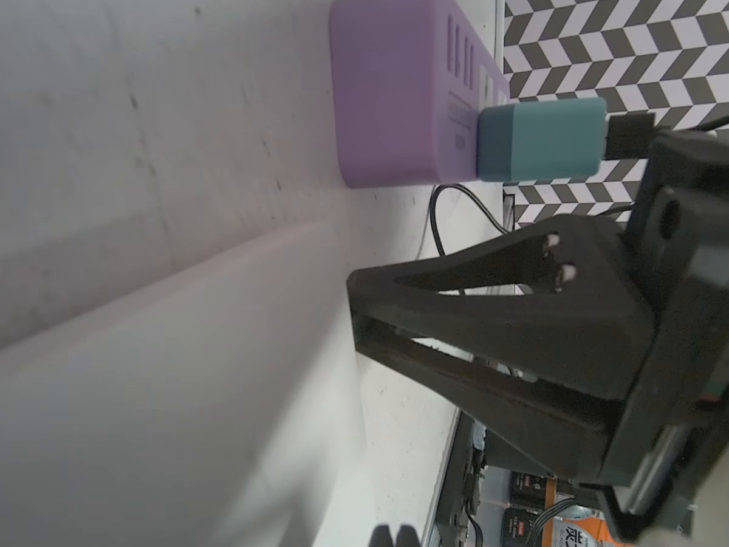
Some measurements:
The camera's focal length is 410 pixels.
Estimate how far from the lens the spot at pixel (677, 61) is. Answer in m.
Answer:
The camera is 0.409 metres from the spot at pixel (677, 61).
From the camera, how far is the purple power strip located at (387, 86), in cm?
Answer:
11.4 centimetres, roughly.
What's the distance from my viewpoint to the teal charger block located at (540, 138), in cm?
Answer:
Roughly 15.8 centimetres.
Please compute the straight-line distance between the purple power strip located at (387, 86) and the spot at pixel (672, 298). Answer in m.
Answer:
0.083 metres
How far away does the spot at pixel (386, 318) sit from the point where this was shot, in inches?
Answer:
Roughly 4.7 inches.
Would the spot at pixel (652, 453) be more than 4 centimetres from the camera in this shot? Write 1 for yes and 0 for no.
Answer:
1
